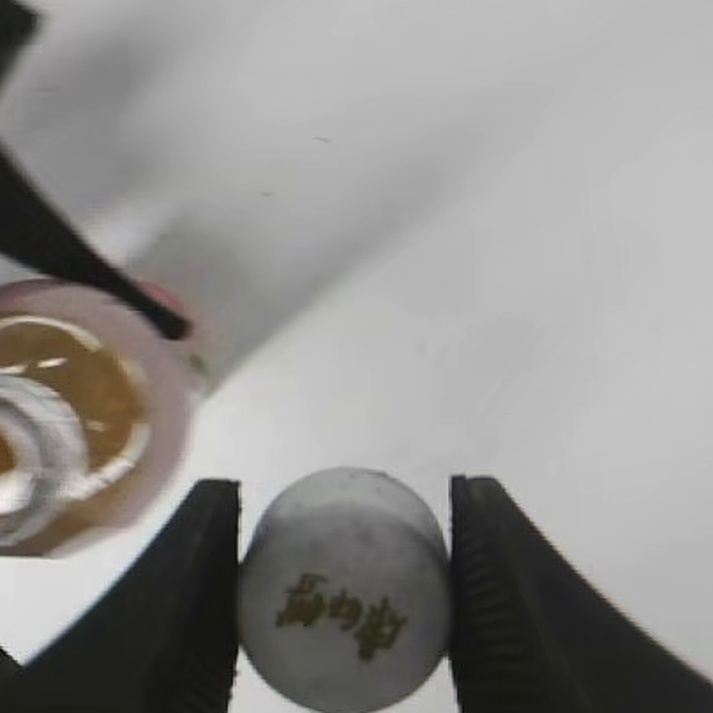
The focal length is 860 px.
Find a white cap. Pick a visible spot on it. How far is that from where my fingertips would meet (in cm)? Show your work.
Where the fingertips would meet: pixel (349, 545), depth ≈ 12.1 cm
White cap: pixel (345, 592), depth ≈ 10.6 cm
Forward = object depth - fingertip depth = 10.6 - 12.1 = -1.5 cm
Right of the fingertips ≈ 0.0 cm
Down from the fingertips ≈ 0.3 cm
Distance = sqrt(forward^2 + right^2 + down^2) = sqrt((-1.5)^2 + 0.0^2 + 0.3^2) = 1.5 cm
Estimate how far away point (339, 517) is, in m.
0.108
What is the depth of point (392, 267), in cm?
35.9
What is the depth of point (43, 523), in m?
0.167
